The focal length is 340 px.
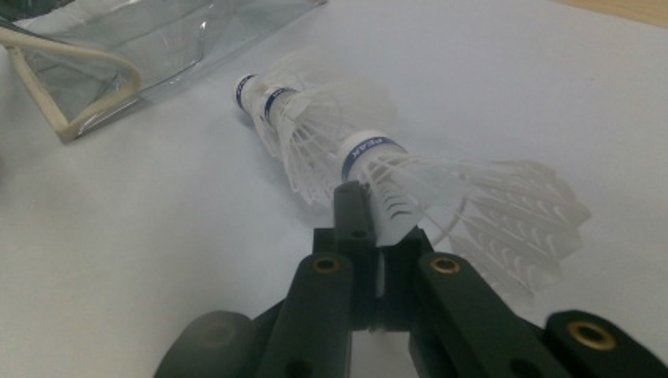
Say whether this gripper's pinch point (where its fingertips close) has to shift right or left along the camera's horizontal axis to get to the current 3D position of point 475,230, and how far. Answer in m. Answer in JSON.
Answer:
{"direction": "right", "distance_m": 0.040}

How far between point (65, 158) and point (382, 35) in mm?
245

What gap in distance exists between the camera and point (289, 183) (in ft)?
0.623

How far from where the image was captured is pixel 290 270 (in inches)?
6.22

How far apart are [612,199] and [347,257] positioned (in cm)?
14.8

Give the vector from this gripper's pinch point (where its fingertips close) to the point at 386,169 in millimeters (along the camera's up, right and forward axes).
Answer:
(13, 9, 4)

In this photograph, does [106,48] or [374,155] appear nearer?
[374,155]

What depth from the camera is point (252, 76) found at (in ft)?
0.706

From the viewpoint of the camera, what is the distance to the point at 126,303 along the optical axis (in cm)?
16.0

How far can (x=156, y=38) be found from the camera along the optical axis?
317 mm

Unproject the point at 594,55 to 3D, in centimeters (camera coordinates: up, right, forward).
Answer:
(8.5, 16.7, 21.8)

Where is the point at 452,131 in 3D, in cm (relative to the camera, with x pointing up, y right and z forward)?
(3.3, 6.9, 19.7)

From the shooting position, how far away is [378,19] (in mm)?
283

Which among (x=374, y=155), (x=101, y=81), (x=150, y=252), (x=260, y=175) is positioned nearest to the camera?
(x=374, y=155)

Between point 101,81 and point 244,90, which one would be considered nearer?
point 244,90

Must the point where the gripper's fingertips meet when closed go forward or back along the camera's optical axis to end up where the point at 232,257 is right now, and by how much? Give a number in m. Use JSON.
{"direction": "forward", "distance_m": 0.054}

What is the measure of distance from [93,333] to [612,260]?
22.6cm

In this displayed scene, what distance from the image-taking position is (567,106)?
0.640 feet

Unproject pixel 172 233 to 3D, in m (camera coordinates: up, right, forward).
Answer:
(-0.024, -0.085, 0.180)

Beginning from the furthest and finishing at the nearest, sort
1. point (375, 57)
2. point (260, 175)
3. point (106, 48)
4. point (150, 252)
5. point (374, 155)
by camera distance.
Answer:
point (106, 48) > point (375, 57) > point (260, 175) > point (150, 252) > point (374, 155)

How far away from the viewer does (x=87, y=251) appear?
0.596 feet

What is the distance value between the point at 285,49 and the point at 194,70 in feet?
0.249

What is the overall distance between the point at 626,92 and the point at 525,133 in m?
0.067

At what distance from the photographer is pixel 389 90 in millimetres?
227

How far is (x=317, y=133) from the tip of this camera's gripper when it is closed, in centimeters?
6.8

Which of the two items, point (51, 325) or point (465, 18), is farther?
point (465, 18)

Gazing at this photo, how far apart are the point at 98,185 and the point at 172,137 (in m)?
0.053
